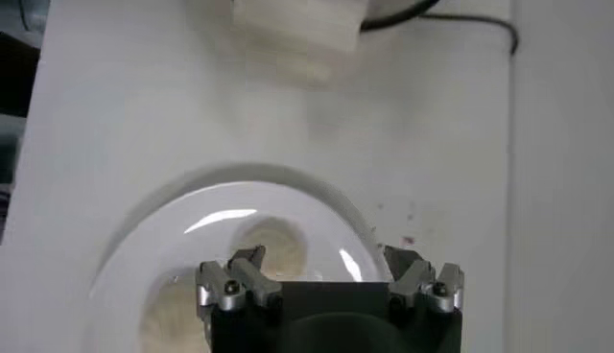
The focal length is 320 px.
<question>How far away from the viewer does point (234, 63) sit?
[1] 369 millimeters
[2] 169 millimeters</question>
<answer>[1] 369 millimeters</answer>
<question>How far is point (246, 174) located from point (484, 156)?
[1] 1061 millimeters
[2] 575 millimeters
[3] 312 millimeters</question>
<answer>[3] 312 millimeters</answer>
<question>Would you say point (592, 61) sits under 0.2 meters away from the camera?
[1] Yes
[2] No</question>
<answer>[2] No</answer>
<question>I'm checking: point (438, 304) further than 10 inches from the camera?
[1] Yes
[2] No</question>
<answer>[2] No</answer>
